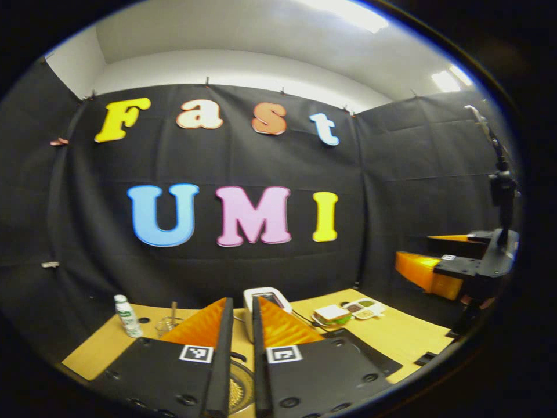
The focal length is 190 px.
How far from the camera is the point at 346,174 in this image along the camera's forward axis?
105.7 cm

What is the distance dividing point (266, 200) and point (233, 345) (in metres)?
0.717

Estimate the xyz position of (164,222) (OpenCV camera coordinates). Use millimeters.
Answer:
(-501, 69, 707)

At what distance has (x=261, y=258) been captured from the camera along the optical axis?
2.790 feet

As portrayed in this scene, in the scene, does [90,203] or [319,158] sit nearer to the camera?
[90,203]

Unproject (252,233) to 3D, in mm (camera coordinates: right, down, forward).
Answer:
(-118, 127, 849)

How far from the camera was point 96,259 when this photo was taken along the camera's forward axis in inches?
21.14

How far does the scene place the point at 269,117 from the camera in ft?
2.963

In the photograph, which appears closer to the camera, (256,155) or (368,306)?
(368,306)

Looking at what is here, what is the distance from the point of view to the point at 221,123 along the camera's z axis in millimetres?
804

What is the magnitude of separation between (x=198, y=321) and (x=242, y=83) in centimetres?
123.8

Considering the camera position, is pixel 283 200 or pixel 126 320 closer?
pixel 126 320

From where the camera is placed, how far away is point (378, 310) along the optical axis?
1.802ft

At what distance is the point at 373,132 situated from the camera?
3.417 feet

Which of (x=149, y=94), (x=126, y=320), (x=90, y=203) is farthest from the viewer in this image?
(x=149, y=94)

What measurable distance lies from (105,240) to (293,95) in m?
1.402

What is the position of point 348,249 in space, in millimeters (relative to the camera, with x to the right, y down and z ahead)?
(420, 261, 1021)

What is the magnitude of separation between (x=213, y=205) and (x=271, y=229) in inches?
11.69

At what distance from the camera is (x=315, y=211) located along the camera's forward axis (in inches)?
38.13

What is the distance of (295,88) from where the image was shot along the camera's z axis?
98.8 centimetres

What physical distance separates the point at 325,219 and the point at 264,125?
0.656 metres

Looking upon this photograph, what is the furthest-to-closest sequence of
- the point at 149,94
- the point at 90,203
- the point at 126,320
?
the point at 149,94 → the point at 90,203 → the point at 126,320

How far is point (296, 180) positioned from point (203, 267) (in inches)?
26.20
